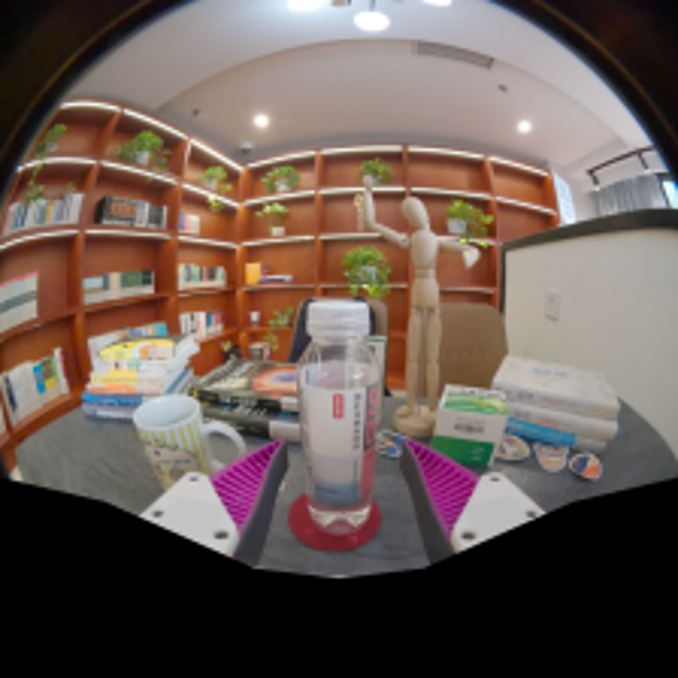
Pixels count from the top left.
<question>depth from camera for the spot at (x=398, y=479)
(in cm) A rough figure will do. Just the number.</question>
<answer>26</answer>
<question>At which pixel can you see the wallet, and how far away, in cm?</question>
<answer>No wallet in view</answer>
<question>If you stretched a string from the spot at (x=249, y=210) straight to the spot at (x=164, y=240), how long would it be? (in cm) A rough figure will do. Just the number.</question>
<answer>98</answer>
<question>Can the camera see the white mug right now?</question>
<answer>Yes</answer>
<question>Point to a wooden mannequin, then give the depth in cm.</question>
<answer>(x=425, y=279), 33 cm</answer>
